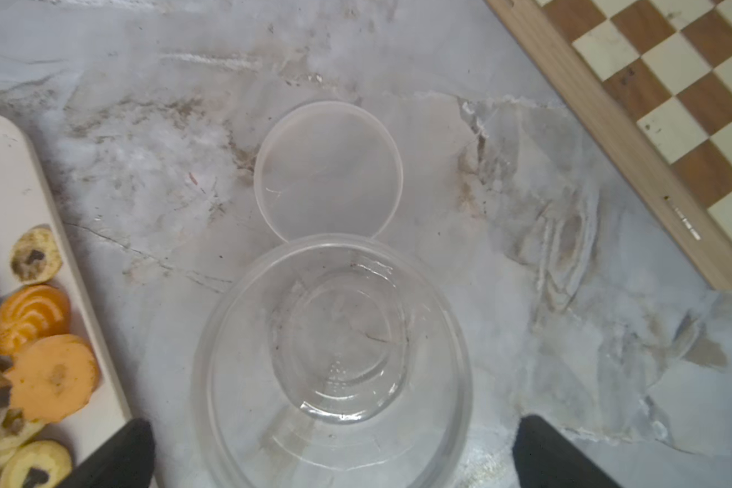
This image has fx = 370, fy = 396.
Do you know how wide the translucent round lid at pixel (x=327, y=163) is, in m? Number only.
0.086
At what distance from the camera does the translucent round lid at pixel (x=327, y=163) appear, in m? Number only.
0.217
Let me check the distance from the translucent round lid at pixel (x=327, y=163) to the chessboard at pixel (x=715, y=71). Answer in m. Number only.
0.206
Estimate how far from the lens the chessboard at pixel (x=715, y=71) is. Answer in m. Number only.
0.191
